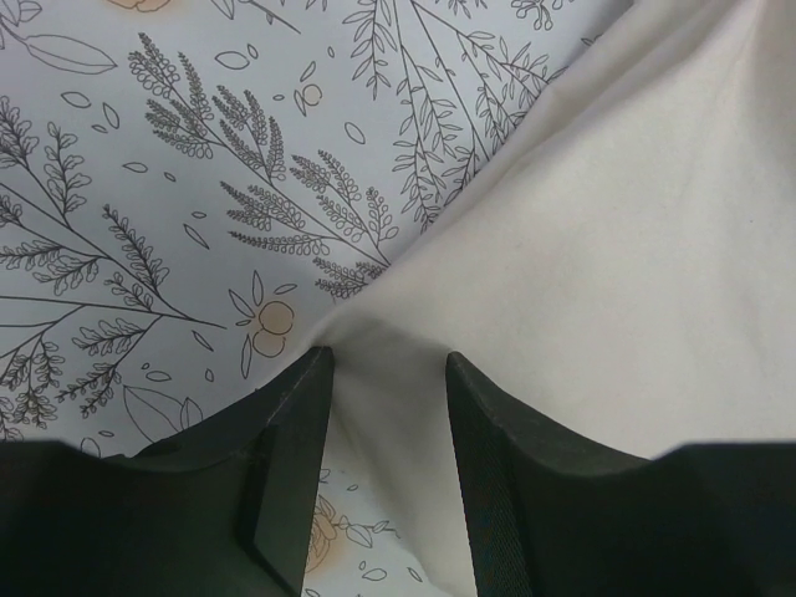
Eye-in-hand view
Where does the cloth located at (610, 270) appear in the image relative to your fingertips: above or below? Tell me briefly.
In the image, the cloth located at (610, 270) is above the fingertips.
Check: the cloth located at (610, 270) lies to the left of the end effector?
No
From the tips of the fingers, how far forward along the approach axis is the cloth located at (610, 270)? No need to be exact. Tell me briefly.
39 millimetres ahead.
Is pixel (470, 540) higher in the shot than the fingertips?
No.
